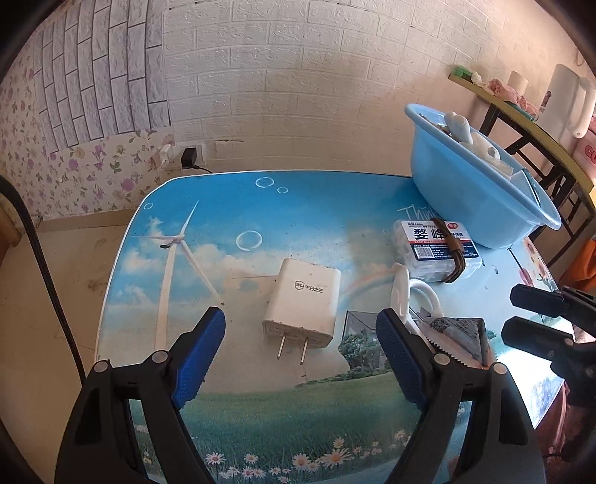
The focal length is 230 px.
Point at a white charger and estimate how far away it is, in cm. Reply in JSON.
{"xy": [301, 311], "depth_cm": 11.9}
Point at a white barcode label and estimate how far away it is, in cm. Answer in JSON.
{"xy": [423, 252], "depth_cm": 15.7}
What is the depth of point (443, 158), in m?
0.18
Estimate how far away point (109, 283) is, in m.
0.14
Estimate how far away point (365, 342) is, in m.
0.14
